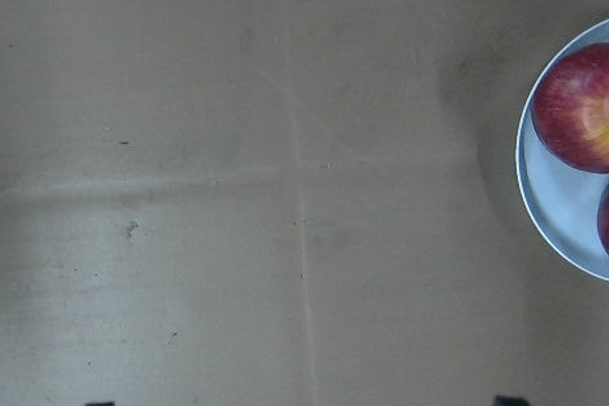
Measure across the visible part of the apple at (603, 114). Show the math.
Actual size ≈ 7.7 cm
Opposite edges: (603, 42), (603, 172)
Size in pixels = 172 − 42 = 130 px
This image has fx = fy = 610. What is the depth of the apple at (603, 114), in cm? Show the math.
Distance from the camera = focal length × actual size / size in pixels = 610 × 7.7 / 130 = 36.1 cm
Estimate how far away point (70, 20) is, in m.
0.42
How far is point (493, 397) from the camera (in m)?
0.44
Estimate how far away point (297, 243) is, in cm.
43.2
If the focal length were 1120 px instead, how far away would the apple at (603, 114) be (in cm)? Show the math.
Distance from the camera = focal length × actual size / size in pixels = 1120 × 7.7 / 130 = 66.3 cm
